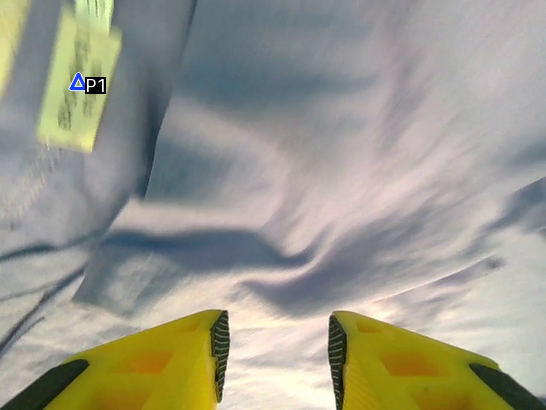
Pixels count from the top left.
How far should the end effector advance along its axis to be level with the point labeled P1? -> 4.5 centimeters
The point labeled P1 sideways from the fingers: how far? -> left by 6.5 centimeters
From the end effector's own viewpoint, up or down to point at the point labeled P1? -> up
